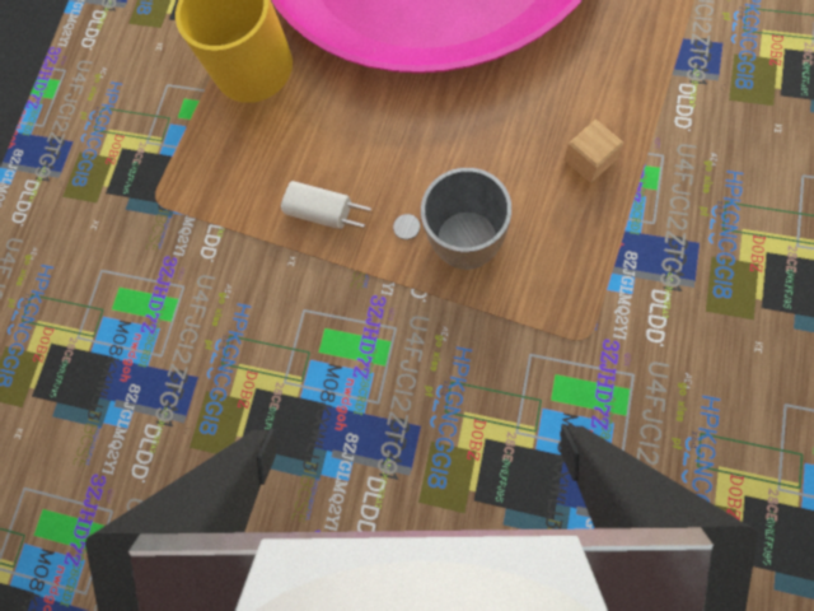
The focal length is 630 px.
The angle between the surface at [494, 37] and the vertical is 67°.
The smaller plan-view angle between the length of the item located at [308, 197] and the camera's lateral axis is 18°.
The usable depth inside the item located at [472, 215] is 2 inches.
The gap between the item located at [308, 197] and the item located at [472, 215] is 2 inches.
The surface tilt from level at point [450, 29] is 0°.
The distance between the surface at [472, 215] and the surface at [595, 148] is 4 inches.
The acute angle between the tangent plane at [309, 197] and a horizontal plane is 1°.
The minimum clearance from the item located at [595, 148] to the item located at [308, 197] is 5 inches.
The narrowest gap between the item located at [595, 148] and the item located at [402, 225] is 4 inches.
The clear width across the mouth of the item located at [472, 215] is 2 inches.
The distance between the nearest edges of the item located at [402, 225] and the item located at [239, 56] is 6 inches.
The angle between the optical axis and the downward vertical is 16°.
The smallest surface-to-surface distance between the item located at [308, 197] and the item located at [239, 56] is 3 inches.
